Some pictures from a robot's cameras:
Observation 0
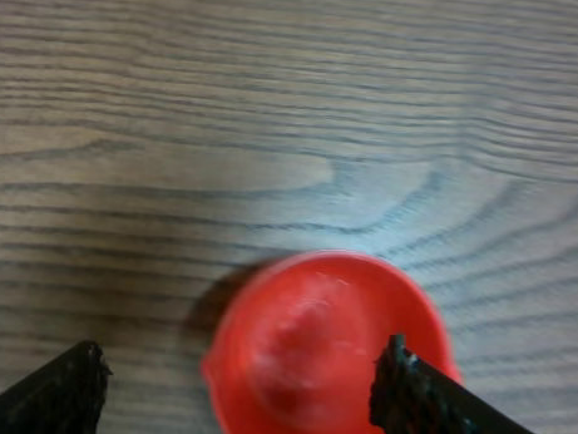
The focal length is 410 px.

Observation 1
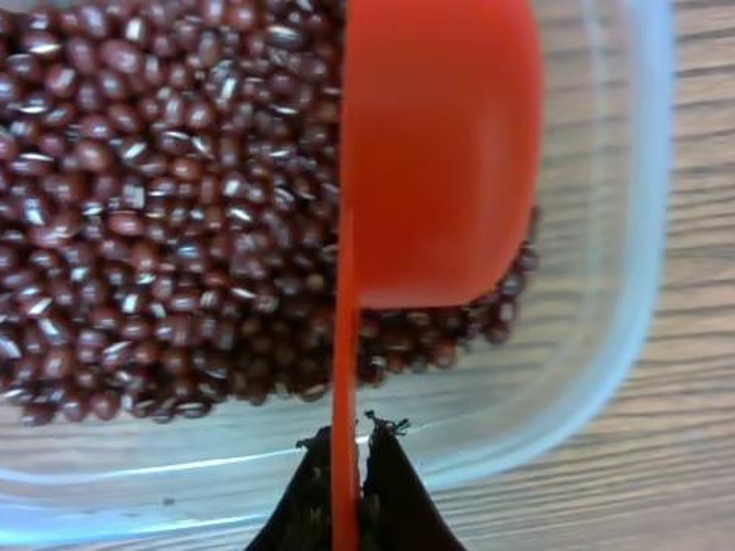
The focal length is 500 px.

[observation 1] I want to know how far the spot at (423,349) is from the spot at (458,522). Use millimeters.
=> It's about 114 mm.
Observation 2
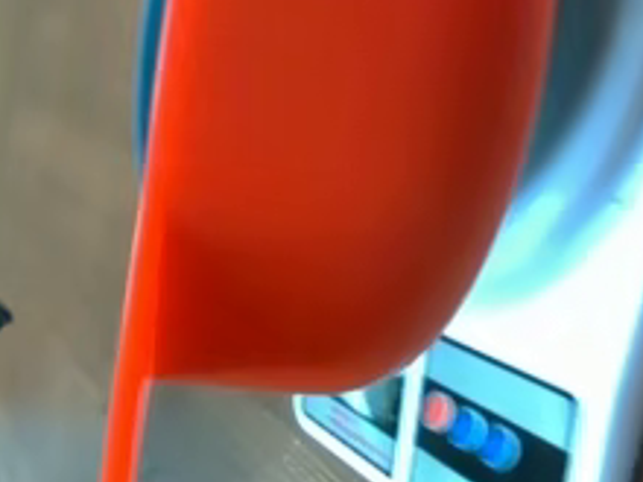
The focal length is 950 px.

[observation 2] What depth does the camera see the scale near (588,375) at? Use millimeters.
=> That's 255 mm.
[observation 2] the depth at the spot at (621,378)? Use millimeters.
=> It's roughly 250 mm from the lens.
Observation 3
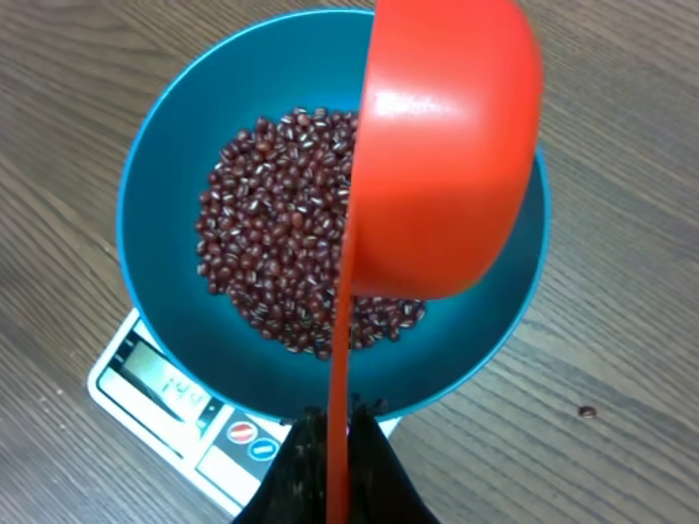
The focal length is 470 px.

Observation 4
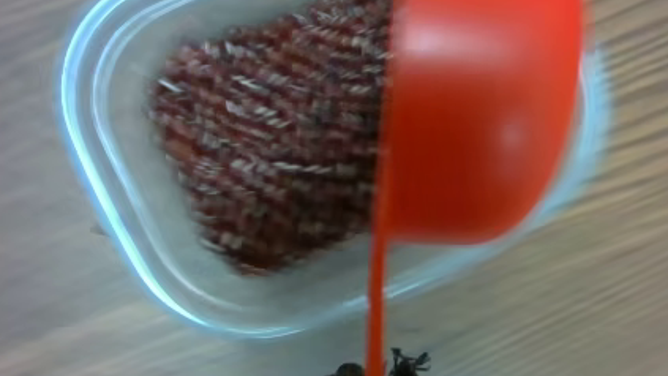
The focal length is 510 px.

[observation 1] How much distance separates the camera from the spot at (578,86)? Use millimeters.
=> The camera is 150 mm from the spot at (578,86).
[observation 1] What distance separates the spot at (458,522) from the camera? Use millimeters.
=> Estimated at 201 mm.
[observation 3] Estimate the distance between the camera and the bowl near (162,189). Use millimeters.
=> It's about 205 mm away.
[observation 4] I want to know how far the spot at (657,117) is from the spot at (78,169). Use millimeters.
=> roughly 266 mm
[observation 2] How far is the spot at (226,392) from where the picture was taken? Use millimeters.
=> It's roughly 476 mm from the lens.
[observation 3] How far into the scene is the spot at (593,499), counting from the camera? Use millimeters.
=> I'd say 249 mm.
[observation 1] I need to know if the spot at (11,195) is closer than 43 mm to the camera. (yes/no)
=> no
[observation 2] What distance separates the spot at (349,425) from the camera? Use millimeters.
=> Around 352 mm.
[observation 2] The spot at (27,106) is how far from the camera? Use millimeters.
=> The camera is 946 mm from the spot at (27,106).
